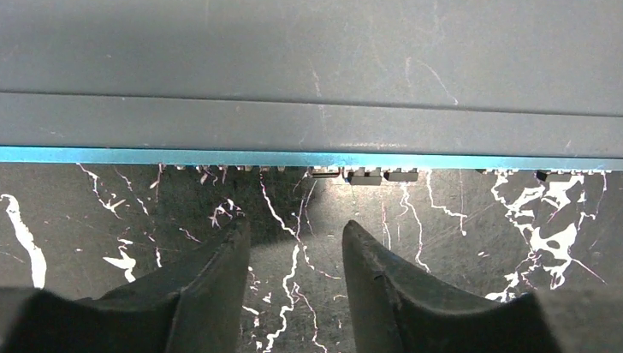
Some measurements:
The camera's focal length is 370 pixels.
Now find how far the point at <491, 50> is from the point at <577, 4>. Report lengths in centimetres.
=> 3.1 centimetres
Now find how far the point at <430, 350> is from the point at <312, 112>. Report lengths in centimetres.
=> 7.9 centimetres
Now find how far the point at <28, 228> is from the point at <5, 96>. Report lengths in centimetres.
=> 7.9 centimetres
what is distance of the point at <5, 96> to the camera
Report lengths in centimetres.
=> 10.1 centimetres
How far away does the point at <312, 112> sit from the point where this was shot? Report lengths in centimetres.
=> 11.6 centimetres
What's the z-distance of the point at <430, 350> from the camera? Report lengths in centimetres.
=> 5.3 centimetres
